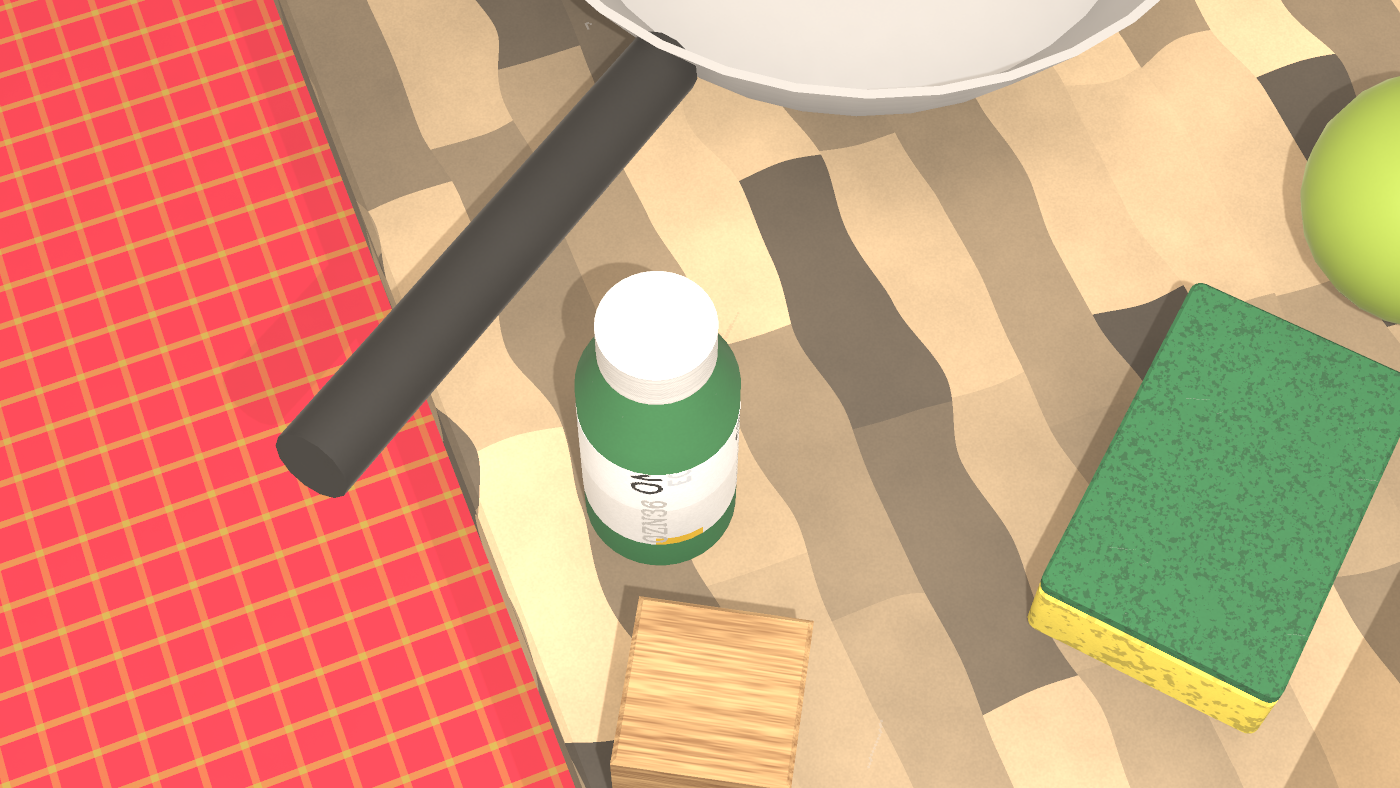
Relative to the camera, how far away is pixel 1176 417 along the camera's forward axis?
0.62 meters

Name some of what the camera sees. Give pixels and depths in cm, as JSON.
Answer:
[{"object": "bottle", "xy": [658, 420], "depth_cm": 56.0}]

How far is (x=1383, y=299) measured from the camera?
24.91 inches

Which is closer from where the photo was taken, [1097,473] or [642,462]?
[642,462]

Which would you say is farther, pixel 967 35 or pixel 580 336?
pixel 967 35

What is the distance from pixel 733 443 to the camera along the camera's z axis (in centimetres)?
59.1

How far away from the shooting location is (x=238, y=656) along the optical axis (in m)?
1.42

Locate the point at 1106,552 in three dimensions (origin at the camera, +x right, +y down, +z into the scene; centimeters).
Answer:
(10.6, 4.1, 59.9)

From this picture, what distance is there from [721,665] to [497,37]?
0.776 ft

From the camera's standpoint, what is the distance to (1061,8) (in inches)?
27.99

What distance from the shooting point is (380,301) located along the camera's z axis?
1533 millimetres

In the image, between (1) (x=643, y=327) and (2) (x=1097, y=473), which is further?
(2) (x=1097, y=473)

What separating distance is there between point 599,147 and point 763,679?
0.16 metres

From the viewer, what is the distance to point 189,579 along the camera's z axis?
1.44 m

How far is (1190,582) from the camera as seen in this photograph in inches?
23.42

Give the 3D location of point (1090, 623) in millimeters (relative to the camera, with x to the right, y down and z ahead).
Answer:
(102, 60, 600)

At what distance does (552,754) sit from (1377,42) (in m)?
0.81

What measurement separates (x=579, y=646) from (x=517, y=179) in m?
0.13
